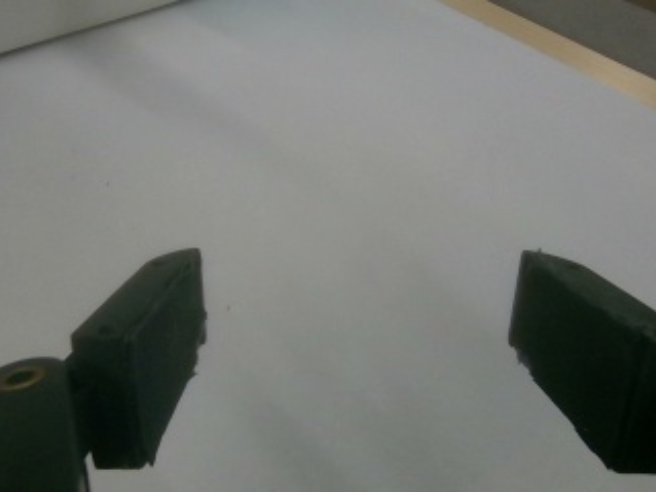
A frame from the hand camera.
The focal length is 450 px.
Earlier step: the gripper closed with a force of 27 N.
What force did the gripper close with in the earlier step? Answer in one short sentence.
The gripper closed with a force of 27 N.
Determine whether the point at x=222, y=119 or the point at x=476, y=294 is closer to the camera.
point at x=476, y=294
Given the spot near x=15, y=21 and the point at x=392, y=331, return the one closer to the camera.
point at x=392, y=331
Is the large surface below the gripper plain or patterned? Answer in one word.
Plain
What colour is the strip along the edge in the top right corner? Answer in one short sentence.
The strip is a light tan colour.
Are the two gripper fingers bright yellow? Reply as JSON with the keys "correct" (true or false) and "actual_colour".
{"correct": false, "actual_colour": "black"}
